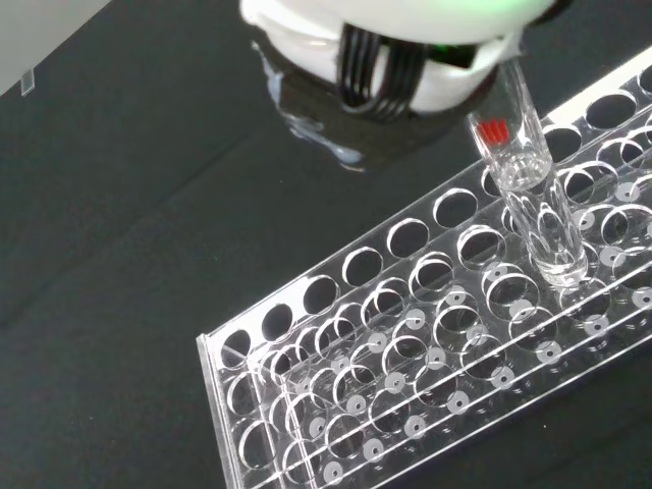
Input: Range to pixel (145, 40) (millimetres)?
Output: 607 millimetres
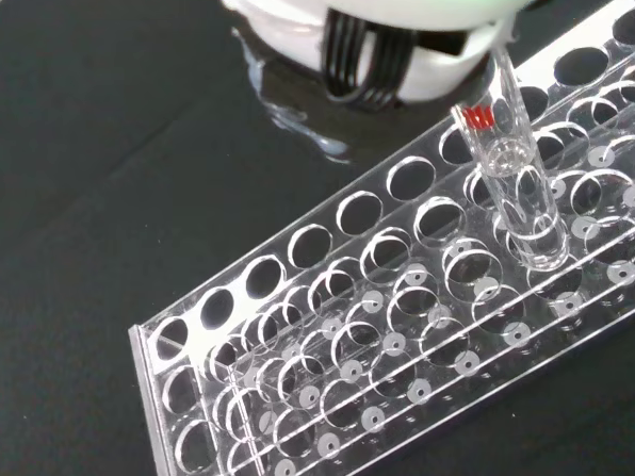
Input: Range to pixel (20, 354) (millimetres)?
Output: 421 millimetres
